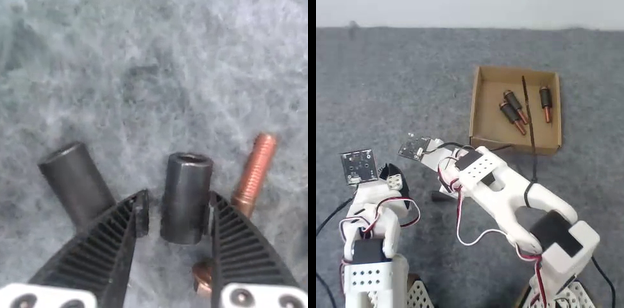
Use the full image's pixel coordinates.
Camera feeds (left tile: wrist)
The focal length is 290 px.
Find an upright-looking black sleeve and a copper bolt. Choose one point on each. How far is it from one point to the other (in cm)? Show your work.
Upright-looking black sleeve: at (186, 196), depth ~ 12.1 cm
Copper bolt: at (254, 172), depth ~ 12.8 cm
Offset across the image ~ 3.2 cm
Depth offset = 12.8 - 12.1 = 0.7 cm
Straight-line distance = sqrt(offset across the image**2 + depth offset**2) = sqrt(3.2**2 + 0.7**2) = 3.3 cm
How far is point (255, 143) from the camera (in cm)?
13.1
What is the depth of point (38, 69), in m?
0.117
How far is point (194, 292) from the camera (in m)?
0.144
